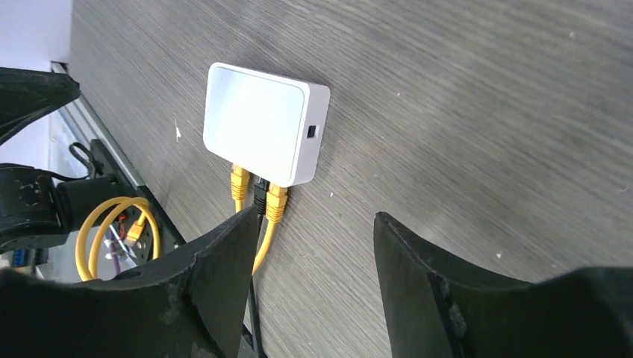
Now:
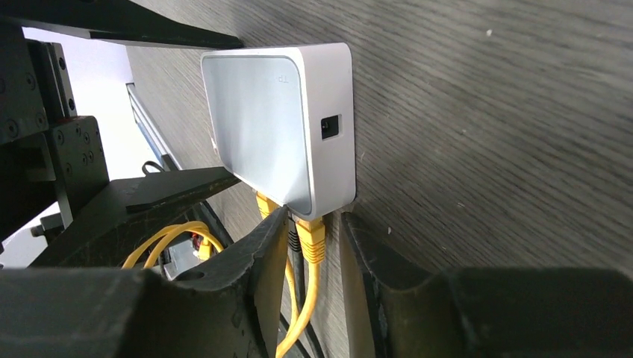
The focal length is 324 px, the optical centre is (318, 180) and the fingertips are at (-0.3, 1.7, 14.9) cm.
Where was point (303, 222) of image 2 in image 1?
[274, 190]
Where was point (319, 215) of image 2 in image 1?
[291, 185]
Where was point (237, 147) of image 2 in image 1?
[228, 132]
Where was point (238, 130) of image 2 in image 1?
[235, 120]
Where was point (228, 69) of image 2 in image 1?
[238, 81]
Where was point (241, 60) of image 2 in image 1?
[254, 78]
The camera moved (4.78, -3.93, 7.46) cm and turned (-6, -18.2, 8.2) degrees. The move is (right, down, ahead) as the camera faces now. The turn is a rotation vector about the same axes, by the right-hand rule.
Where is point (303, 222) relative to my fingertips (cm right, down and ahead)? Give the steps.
Match in image 1: (274, 190)
Lens distortion: small
Corrected for the turn = (274, 190) rotated by (6, 18.2, -8.2) degrees = (377, 155)
Disparity in x = 377 - 303 = 74 px
Pixels from centre = 377 - 318 = 59 px
Depth = (focal length × move right - pixels from centre × move ahead) / disparity = (324 × 4.78 - 59 × 7.46) / 74 = (1548.72 - 440.14) / 74 = 1108.58 / 74 = 15.0 cm
Right of the camera = (x - centre x) × depth / focal length = (303 - 318) × 15.0 / 324 = -0.7 cm
Down from the camera = (y - centre y) × depth / focal length = (222 - 180) × 15.0 / 324 = 1.9 cm
Offset = (right, down, depth) - fingertips = (-0.7, 1.9, 15.0) - (-0.3, 1.7, 14.9) = (-0.4, 0.2, 0.1) cm
Between the fingers? yes
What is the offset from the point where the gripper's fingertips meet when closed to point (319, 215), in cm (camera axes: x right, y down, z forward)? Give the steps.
Match in image 1: (291, 185)
Lens distortion: small
Corrected for the turn = (291, 185) rotated by (6, 18.2, -8.2) degrees = (394, 147)
Disparity in x = 394 - 319 = 75 px
Pixels from centre = 394 - 318 = 76 px
Depth = (focal length × move right - pixels from centre × move ahead) / disparity = (324 × 4.78 - 76 × 7.46) / 75 = (1548.72 - 566.96) / 75 = 981.76 / 75 = 13.1 cm
Right of the camera = (x - centre x) × depth / focal length = (319 - 318) × 13.1 / 324 = 0.0 cm
Down from the camera = (y - centre y) × depth / focal length = (215 - 180) × 13.1 / 324 = 1.4 cm
Offset = (right, down, depth) - fingertips = (0.0, 1.4, 13.1) - (-0.3, 1.7, 14.9) = (0.3, -0.3, -1.8) cm
Between the fingers? maybe
